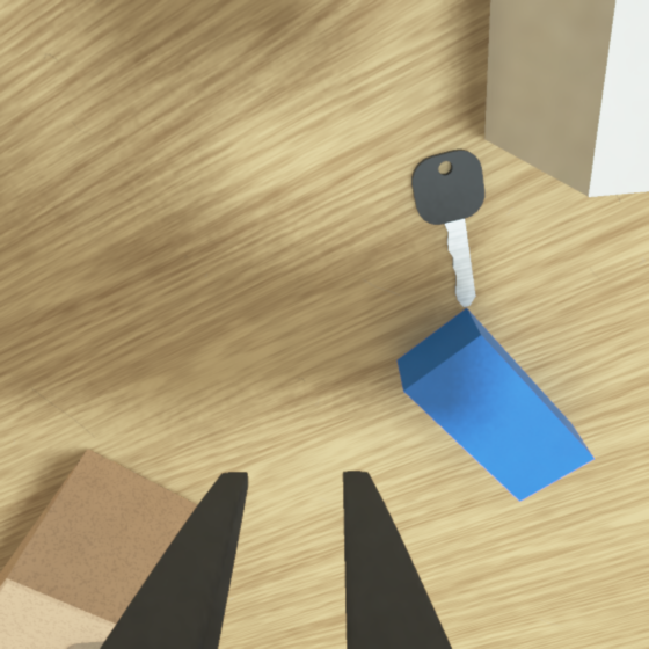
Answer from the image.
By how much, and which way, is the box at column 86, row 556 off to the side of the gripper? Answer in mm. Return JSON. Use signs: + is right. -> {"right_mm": -74}
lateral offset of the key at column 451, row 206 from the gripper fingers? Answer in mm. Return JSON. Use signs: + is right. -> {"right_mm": 43}
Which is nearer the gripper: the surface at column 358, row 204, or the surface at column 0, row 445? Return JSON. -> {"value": "surface at column 358, row 204"}
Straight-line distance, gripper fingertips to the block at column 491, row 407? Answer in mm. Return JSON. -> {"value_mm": 80}
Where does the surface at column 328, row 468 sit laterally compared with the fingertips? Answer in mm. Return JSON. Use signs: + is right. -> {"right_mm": 7}
